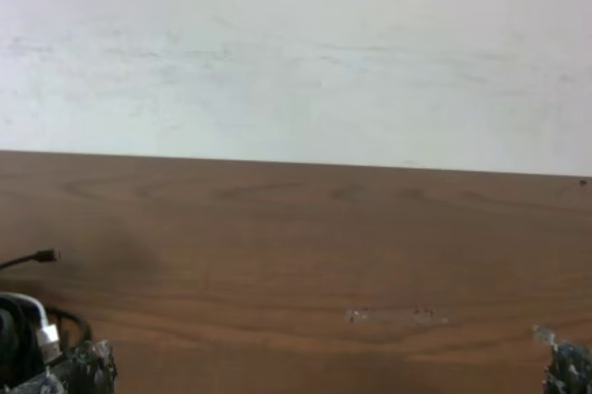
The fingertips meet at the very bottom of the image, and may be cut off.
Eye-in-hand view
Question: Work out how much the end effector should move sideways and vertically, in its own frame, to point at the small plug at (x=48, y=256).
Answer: Left 25.6cm and down 12.3cm.

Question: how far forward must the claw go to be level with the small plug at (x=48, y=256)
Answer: 29.1cm.

